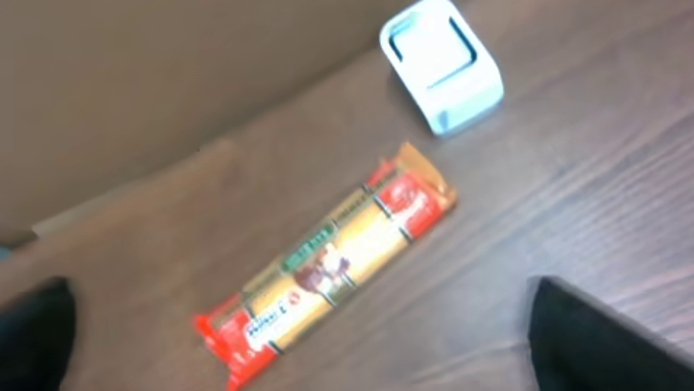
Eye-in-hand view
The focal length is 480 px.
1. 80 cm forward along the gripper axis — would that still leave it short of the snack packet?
No.
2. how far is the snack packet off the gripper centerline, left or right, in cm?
3.0 to the right
